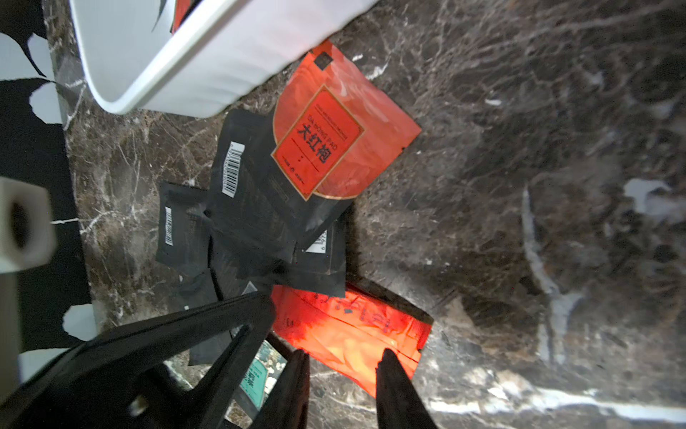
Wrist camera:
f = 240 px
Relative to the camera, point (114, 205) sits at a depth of 323 mm.
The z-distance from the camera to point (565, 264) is 97 mm.
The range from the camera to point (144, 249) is 291 mm.
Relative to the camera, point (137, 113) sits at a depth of 266 mm.
